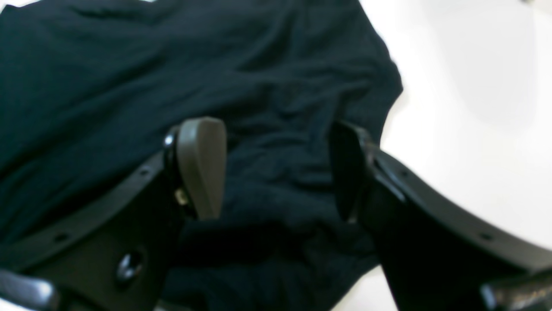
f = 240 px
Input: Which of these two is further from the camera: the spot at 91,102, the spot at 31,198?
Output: The spot at 91,102.
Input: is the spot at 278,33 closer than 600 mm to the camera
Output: Yes.
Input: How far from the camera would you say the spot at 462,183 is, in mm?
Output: 203 mm.
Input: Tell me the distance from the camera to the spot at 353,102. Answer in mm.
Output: 237 mm.
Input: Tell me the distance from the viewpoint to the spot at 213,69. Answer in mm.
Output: 252 mm.
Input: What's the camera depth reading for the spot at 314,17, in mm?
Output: 279 mm.
